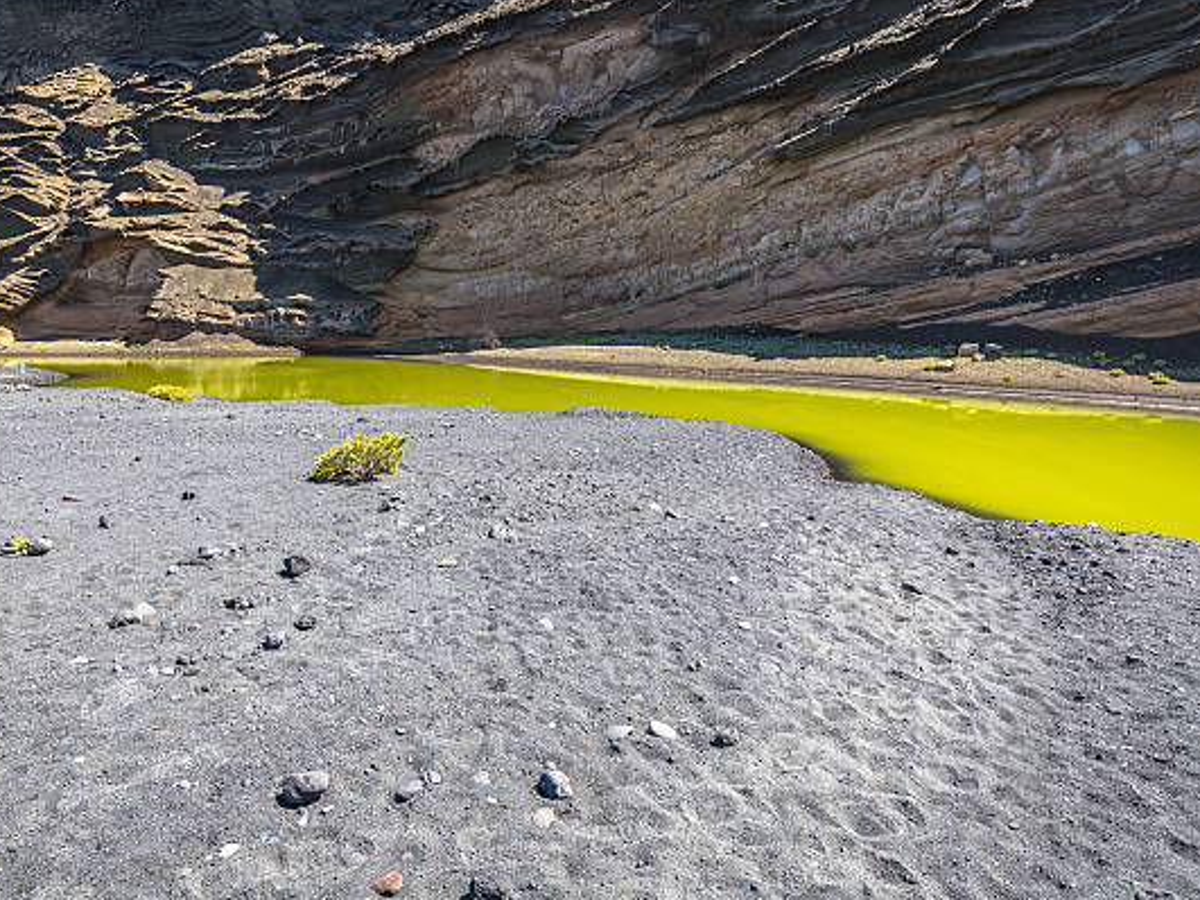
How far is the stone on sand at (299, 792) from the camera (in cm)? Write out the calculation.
Opposite edges: (275, 793), (329, 786)
Physical span ≈ 30.2 cm
Span in the image = √((329 - 275)² + (793 - 786)²) = 54 px
Focal length ≈ 600 px
Distance from the camera = focal length · physical span / span in the image = 600 · 30.2 / 54 = 335.6 cm
